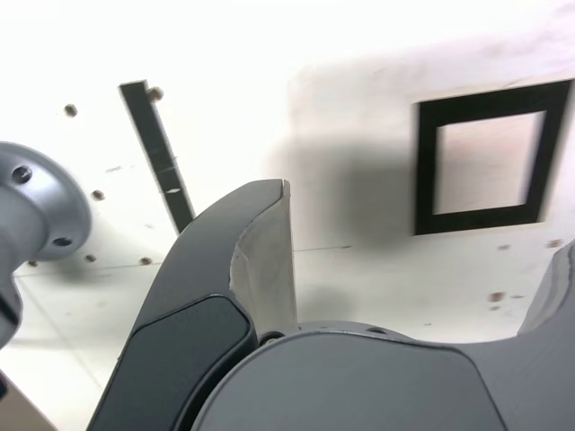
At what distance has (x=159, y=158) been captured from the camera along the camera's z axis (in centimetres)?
25.7

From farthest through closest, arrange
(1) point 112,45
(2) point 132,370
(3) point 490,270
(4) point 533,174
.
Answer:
1. (3) point 490,270
2. (4) point 533,174
3. (1) point 112,45
4. (2) point 132,370

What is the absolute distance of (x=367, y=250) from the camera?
0.29 meters

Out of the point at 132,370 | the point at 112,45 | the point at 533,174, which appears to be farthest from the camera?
the point at 533,174

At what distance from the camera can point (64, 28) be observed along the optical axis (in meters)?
0.21

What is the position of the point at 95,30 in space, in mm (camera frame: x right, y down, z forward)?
(-117, -114, 214)

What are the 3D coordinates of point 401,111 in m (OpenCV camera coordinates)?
(0.076, -0.069, 0.230)

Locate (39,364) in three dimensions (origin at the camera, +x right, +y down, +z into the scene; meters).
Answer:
(-0.284, 0.172, 0.403)

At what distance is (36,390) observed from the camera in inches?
17.04

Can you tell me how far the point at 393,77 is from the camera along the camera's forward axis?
0.22 m

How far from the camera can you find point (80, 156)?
0.851ft

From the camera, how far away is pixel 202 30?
0.691ft

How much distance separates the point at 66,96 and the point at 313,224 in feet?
0.65

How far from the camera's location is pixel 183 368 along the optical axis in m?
0.06

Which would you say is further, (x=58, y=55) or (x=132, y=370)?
(x=58, y=55)

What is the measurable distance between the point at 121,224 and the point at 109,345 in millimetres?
169

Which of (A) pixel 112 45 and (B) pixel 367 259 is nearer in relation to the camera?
(A) pixel 112 45

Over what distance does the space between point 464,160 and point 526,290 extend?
0.488 feet

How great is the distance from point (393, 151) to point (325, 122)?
2.06 inches

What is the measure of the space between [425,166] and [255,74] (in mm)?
133

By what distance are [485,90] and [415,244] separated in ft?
0.41

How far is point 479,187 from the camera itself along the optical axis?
25.5 cm

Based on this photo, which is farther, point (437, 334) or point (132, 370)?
point (437, 334)
